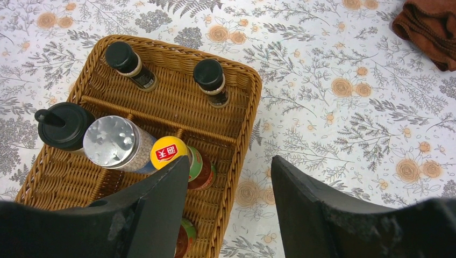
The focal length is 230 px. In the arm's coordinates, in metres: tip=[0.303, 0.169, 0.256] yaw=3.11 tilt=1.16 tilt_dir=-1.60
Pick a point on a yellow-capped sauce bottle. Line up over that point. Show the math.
Yellow-capped sauce bottle: at (168, 152)
Spot straight below the gripper: (232, 181)
Error right in the picture: about -0.054 m
Error up in the picture: about 0.016 m
Picture right, in the arm's axes = (cos(yaw), sin(yaw)) = (cos(3.11), sin(3.11)) = (-1.000, 0.032)
Picture up, in the arm's axes = (-sin(yaw), cos(yaw)) = (-0.032, -1.000)
Move = error right * picture right + error up * picture up = -0.054 * (-1.000, 0.032) + 0.016 * (-0.032, -1.000) = (0.053, -0.018) m
Goal = tip + move = (0.303, 0.169) + (0.053, -0.018) = (0.356, 0.151) m
Length of the move = sqrt(0.053^2 + (-0.018)^2) = 0.056 m
Lined up before the move (within 0.02 m)? 0.056 >= 0.02, so no
